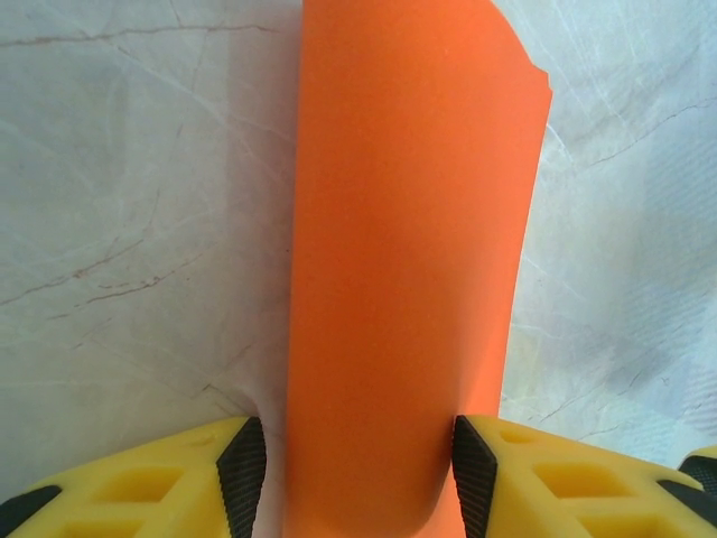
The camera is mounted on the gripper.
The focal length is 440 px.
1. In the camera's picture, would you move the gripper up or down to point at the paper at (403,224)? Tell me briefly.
I'd say up.
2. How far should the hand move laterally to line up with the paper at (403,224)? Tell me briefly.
Approximately 9 millimeters to the right.
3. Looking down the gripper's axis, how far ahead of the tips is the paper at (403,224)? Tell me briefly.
9 millimeters more.
